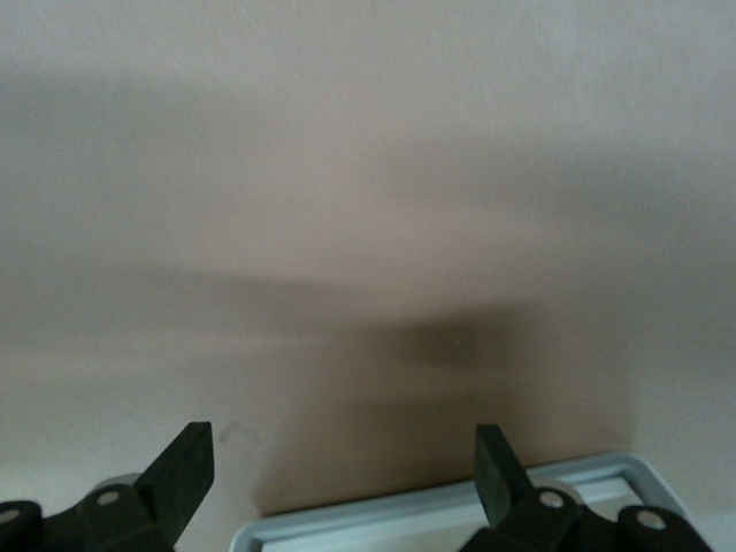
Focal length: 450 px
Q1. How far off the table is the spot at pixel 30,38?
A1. 0 mm

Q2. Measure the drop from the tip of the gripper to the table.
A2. 98 mm

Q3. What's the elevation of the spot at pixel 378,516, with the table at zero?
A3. 16 mm

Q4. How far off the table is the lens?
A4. 220 mm

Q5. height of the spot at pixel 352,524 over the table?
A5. 18 mm

